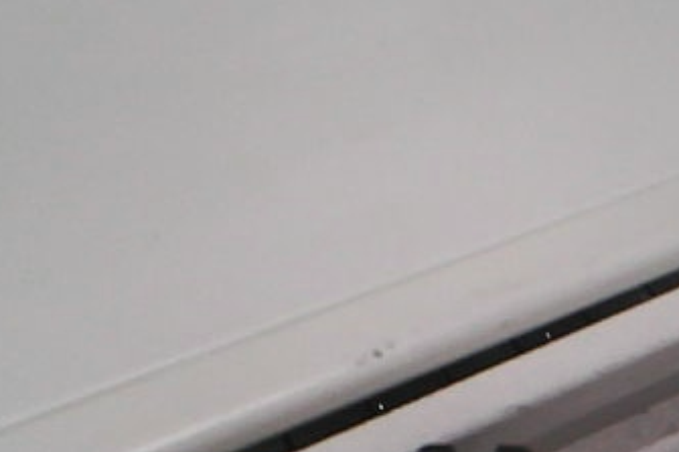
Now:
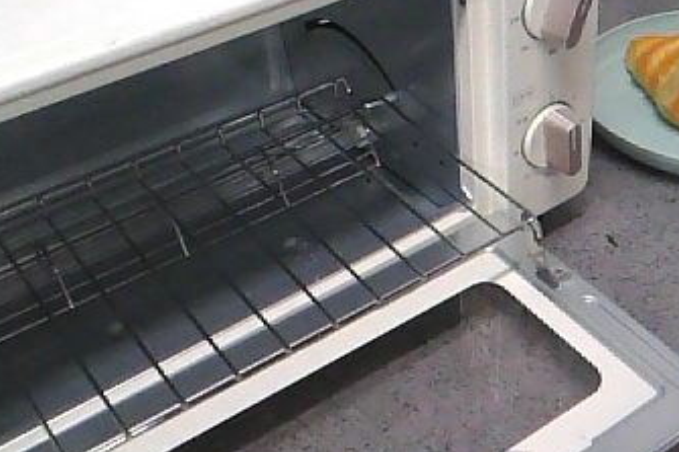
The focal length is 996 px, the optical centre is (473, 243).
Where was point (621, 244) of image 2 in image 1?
out of view
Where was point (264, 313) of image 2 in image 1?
out of view
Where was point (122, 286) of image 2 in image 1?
out of view
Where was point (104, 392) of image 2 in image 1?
out of view
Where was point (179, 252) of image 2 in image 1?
out of view
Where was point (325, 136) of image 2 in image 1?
hidden
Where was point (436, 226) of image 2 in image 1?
out of view
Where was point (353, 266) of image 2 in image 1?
out of view
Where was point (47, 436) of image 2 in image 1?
out of view
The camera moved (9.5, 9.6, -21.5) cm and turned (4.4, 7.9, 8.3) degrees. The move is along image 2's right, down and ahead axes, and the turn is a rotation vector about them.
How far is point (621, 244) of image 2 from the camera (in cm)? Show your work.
Match in image 1: out of view, so can't triangulate
Estimated depth ~ 57.2 cm
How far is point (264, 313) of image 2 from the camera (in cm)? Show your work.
Match in image 1: out of view, so can't triangulate
Estimated depth ~ 47.2 cm
